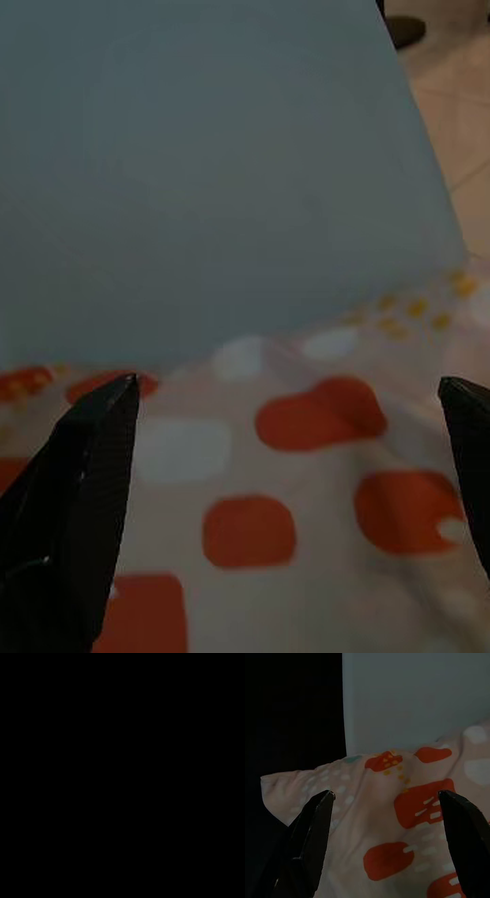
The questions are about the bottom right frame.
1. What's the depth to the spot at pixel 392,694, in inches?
The spot at pixel 392,694 sits about 14.5 inches away.
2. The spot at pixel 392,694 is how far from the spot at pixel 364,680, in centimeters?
It's about 5.5 centimeters.
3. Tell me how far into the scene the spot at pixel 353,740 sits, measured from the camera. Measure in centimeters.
It's roughly 42.5 centimeters from the lens.
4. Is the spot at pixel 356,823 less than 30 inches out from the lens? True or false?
True
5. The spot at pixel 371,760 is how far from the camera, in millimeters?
Looks like 370 millimeters.
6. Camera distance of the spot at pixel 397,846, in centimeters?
About 25.7 centimeters.
